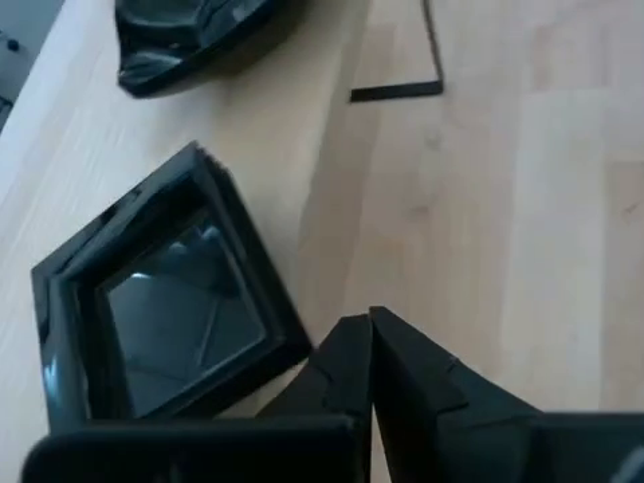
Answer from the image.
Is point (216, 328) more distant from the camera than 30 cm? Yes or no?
no

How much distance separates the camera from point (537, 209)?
23.0 cm

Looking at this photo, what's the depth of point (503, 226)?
23.5 cm

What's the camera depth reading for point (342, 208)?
28.5 cm

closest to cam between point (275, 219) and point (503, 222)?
point (275, 219)

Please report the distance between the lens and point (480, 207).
24.4 cm

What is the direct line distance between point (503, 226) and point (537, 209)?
1.9 cm

